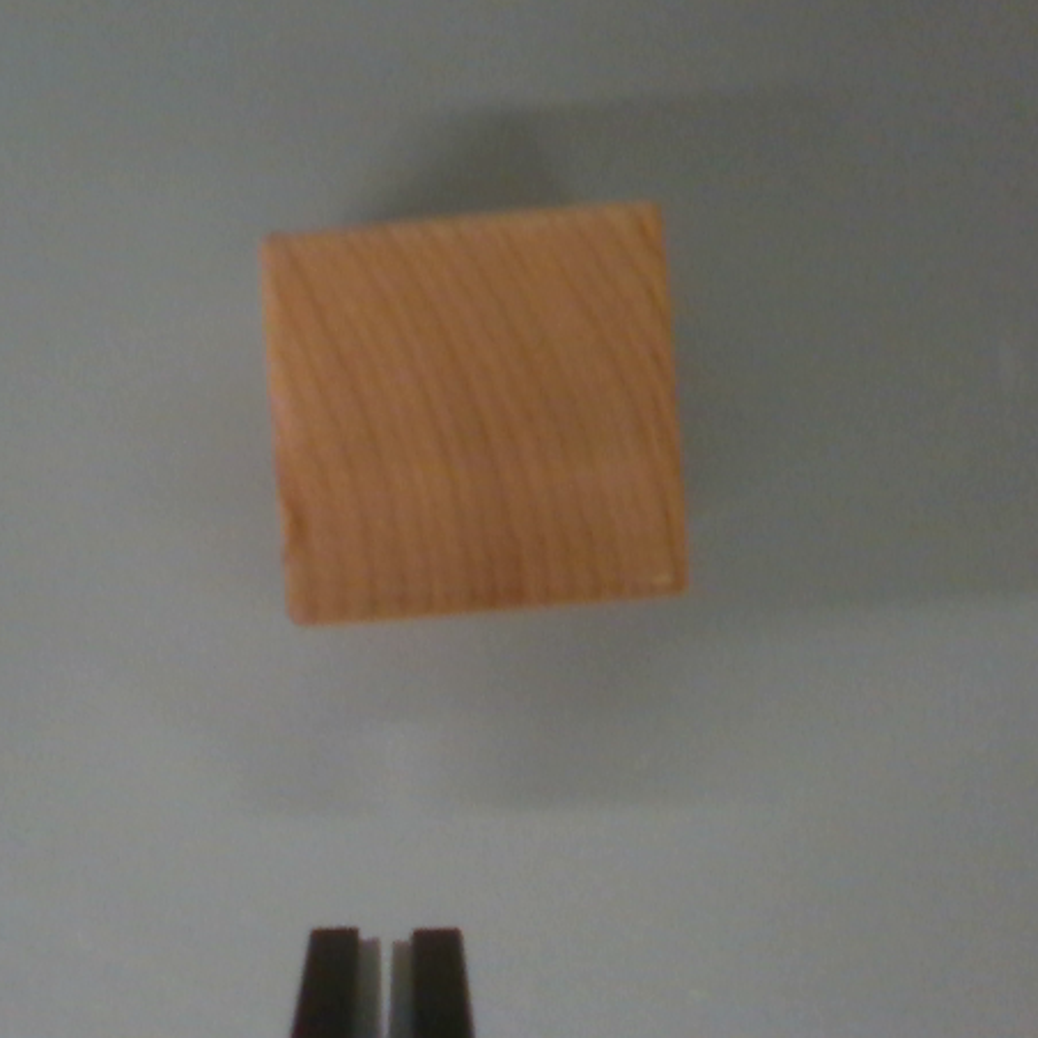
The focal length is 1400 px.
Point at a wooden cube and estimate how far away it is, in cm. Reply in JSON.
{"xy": [476, 389], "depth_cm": 15.3}
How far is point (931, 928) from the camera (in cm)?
20.0
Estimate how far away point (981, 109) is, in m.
0.196
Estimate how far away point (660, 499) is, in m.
0.154
